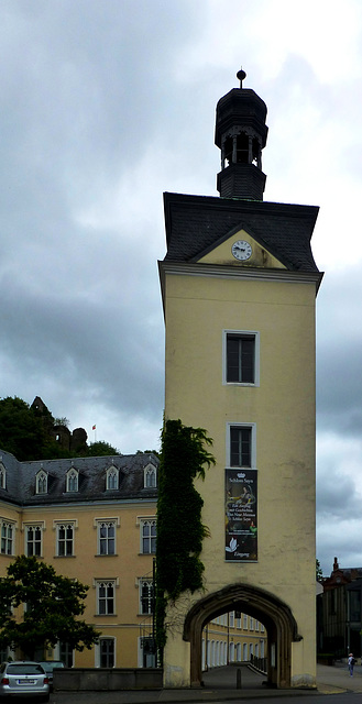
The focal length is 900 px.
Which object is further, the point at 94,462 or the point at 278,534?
the point at 94,462

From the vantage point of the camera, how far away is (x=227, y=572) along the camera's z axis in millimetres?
32250

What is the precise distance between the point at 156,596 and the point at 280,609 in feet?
14.6

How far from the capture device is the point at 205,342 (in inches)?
1361

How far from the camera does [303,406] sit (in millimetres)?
34375

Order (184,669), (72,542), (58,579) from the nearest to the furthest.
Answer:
(184,669)
(58,579)
(72,542)

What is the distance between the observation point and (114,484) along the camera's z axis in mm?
57844

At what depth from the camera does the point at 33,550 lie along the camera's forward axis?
57875mm

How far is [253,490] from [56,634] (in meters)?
13.3

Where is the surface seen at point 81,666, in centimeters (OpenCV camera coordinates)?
(-592, 1878, 5356)

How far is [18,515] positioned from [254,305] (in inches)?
1166

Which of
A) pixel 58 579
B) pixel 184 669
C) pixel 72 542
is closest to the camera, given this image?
pixel 184 669

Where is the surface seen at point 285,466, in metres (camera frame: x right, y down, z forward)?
(3.93, 4.32, 33.69)

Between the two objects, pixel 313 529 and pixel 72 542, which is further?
pixel 72 542

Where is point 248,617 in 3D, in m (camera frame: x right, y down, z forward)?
(5.46, 21.60, 72.81)

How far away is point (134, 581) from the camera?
55.2 m

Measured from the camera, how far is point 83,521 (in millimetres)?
57281

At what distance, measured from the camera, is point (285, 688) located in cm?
3138

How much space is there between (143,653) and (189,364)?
87.3ft

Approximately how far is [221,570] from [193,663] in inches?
132

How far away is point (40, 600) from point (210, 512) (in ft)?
52.9

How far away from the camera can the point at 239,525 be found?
107ft

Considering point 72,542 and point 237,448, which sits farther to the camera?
point 72,542
